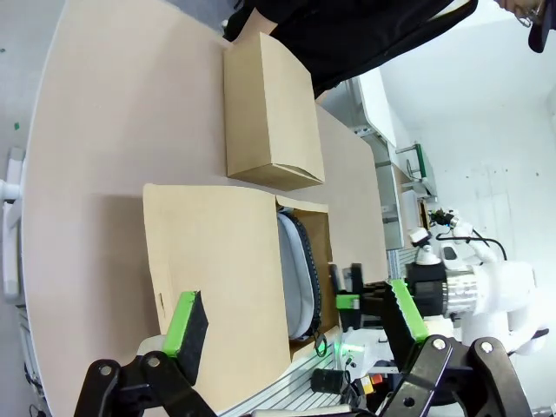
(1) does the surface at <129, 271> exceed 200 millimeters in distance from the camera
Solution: Yes.
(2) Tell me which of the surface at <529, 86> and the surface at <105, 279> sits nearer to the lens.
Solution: surface at <105, 279>
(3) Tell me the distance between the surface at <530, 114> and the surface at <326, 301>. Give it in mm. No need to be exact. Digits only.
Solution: 3310
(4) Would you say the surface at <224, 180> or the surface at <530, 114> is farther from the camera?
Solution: surface at <530, 114>
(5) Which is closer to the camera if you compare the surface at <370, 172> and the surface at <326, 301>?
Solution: surface at <326, 301>
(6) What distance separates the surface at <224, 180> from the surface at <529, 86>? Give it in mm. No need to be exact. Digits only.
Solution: 3288
